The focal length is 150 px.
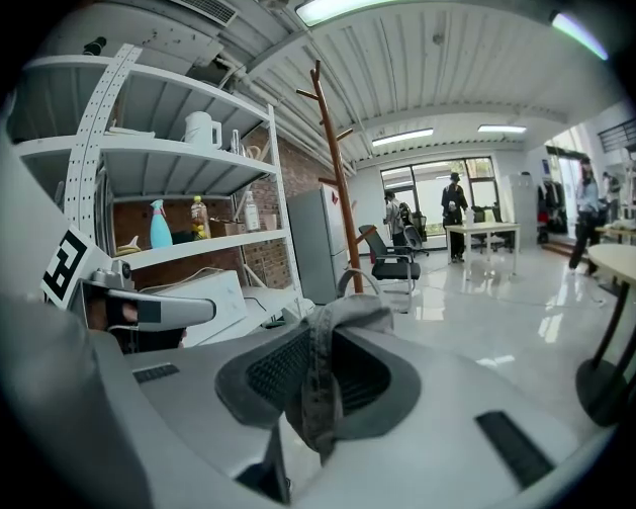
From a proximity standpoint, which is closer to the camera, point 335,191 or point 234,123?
point 234,123

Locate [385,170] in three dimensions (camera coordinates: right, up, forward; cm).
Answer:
(198.9, 246.5, 392.6)

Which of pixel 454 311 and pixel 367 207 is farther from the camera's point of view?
pixel 367 207

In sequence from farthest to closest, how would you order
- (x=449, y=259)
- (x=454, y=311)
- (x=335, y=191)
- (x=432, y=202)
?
(x=432, y=202)
(x=449, y=259)
(x=335, y=191)
(x=454, y=311)

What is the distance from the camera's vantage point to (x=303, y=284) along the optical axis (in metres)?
2.06

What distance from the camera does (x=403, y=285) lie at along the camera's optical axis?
2.06 meters

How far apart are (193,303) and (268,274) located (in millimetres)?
1610

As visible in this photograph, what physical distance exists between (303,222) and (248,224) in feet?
3.65

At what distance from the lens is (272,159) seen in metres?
0.90

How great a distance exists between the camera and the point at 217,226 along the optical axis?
703 mm

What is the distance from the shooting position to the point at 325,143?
232.2 cm

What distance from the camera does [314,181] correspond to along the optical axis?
2.79 m

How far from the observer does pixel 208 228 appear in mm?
606

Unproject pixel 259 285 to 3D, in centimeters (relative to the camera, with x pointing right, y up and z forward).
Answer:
(-51.7, -27.8, 128.8)

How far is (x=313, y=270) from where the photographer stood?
1.93m

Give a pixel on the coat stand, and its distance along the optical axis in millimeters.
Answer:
(339,178), 491 millimeters

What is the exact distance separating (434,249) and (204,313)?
14.906 feet

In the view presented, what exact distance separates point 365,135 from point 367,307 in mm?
3445
